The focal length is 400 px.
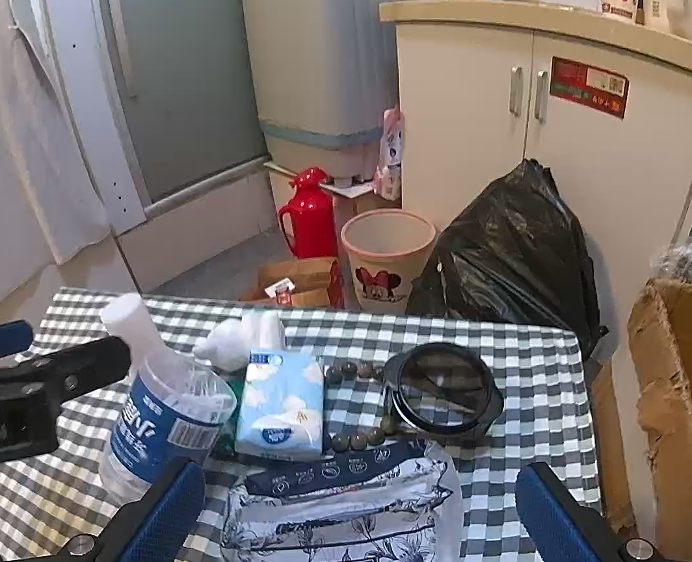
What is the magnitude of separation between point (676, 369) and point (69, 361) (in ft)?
0.856

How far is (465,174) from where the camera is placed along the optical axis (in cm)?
86.4

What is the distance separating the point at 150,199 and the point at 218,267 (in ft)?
1.143

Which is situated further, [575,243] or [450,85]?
[450,85]

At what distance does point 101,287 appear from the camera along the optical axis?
45.89 inches

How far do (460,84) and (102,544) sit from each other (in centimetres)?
89.4

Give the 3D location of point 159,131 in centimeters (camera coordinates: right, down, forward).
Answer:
(-59.1, -49.9, 113.1)

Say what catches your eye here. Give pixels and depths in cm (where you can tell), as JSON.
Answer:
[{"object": "water bottle", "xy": [167, 414]}, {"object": "black round lidded dish", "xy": [443, 388], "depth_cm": 22.6}, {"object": "blue tissue pack", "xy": [281, 404], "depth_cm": 23.7}, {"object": "floral tissue packet", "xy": [343, 537], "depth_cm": 16.1}]

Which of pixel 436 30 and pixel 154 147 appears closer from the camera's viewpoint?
pixel 436 30

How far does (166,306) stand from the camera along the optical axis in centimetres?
37.9

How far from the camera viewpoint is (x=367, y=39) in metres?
0.874

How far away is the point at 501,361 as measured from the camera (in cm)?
28.1

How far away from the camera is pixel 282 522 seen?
6.38 inches

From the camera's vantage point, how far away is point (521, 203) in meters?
0.671

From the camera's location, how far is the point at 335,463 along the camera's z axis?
0.213 m

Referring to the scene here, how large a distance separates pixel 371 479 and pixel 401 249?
35.42 inches

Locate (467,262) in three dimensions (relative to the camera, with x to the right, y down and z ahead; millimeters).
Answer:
(234, -41, 755)

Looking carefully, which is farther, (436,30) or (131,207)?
(131,207)
